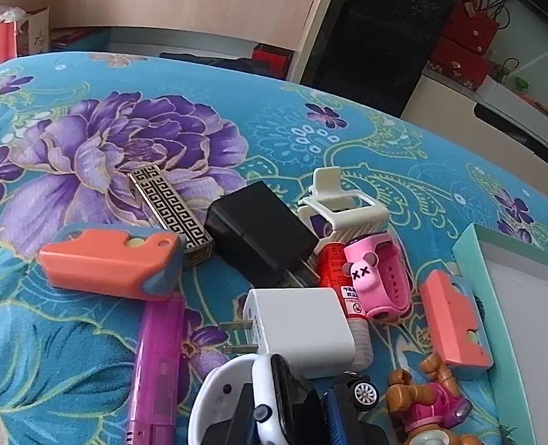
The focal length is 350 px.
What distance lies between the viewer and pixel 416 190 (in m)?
0.305

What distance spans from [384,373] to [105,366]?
139 millimetres

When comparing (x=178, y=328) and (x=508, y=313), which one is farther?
(x=508, y=313)

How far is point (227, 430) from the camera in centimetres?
9.0

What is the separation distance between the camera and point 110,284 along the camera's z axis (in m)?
0.143

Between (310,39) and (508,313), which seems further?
(310,39)

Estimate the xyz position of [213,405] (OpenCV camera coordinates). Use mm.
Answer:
(-23, 67, 117)

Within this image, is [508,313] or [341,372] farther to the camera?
[508,313]

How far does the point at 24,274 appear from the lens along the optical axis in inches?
6.08

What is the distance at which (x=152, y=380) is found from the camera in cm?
12.6

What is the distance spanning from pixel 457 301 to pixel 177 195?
0.184 meters

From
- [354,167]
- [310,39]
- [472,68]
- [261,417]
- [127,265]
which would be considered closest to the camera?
[261,417]

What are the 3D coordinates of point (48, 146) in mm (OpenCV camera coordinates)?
(-175, -69, 233)

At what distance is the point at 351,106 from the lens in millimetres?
389

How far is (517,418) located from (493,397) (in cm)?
3.1

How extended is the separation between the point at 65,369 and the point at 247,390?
0.284 ft

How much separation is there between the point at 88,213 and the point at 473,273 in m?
0.260

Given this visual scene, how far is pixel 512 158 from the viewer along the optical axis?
1.297 m

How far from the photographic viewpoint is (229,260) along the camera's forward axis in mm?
194

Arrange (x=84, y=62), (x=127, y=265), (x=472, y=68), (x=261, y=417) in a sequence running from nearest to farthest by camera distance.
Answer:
1. (x=261, y=417)
2. (x=127, y=265)
3. (x=84, y=62)
4. (x=472, y=68)

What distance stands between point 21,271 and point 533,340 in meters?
0.350

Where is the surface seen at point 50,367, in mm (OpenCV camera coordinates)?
(-100, 58, 123)

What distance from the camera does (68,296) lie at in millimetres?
153
